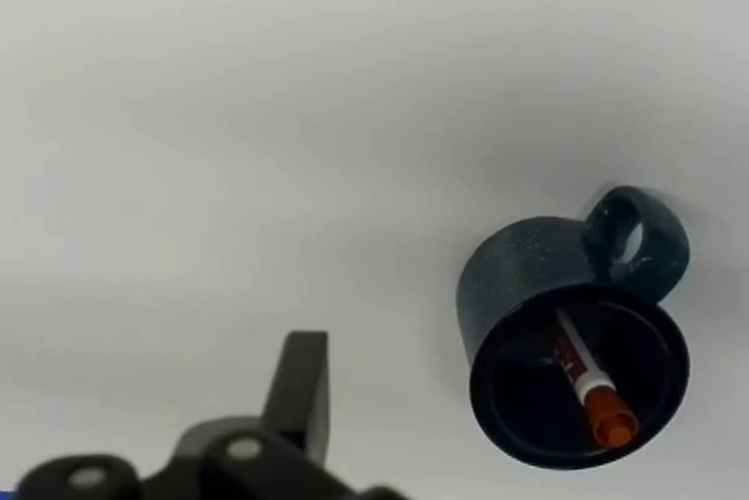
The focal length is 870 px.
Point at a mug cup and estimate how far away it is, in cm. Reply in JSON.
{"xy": [524, 310], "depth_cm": 38.8}
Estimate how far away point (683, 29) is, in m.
0.420
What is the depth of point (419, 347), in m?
0.495
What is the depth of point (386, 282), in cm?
47.5
